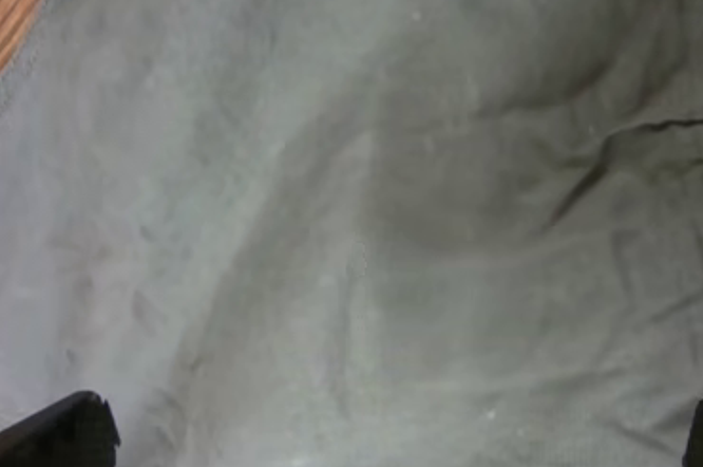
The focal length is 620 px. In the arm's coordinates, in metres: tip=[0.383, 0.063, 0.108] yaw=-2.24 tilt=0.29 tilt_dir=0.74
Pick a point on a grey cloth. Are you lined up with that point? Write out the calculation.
Grey cloth: at (468, 156)
Where the gripper would land: (505, 179)
Offset right in the image: about -0.013 m
Offset up in the image: about 0.006 m
Image right, in the arm's axes = (cos(yaw), sin(yaw)) = (cos(-2.24), sin(-2.24)) = (-0.620, -0.784)
Image up, in the arm's axes = (-sin(yaw), cos(yaw)) = (0.784, -0.620)
Move = offset right * image right + offset up * image up = -0.013 * (-0.620, -0.784) + 0.006 * (0.784, -0.620) = (0.013, 0.006) m
Target = tip + move = (0.383, 0.063) + (0.013, 0.006) = (0.396, 0.069) m
Length of the move = sqrt(0.013^2 + 0.006^2) = 0.014 m
Lined up (within 0.02 m)? 0.014 < 0.02, so yes
